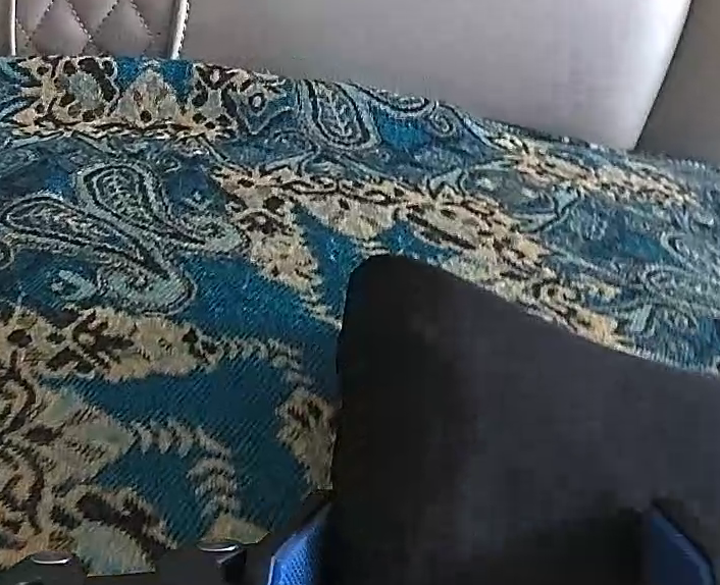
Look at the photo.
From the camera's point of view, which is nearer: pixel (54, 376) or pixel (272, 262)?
pixel (54, 376)
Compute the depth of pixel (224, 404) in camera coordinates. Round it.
7 inches
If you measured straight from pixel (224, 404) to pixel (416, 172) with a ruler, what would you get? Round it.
6 inches
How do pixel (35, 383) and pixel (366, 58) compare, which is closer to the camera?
pixel (35, 383)
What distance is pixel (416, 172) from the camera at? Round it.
12 inches
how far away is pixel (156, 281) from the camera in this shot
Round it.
9 inches
